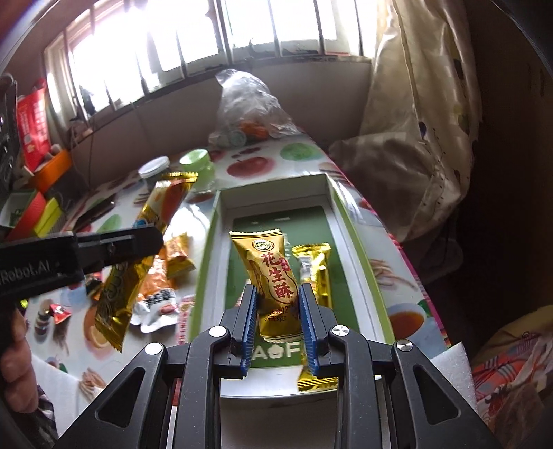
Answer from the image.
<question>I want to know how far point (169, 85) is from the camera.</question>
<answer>46.0 cm</answer>
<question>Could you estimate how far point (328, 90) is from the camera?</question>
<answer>52.8 cm</answer>
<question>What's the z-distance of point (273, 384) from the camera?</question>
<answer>13.5 cm</answer>
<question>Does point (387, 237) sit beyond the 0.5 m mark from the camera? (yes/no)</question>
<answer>no</answer>
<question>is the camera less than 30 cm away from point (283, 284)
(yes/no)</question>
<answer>yes</answer>
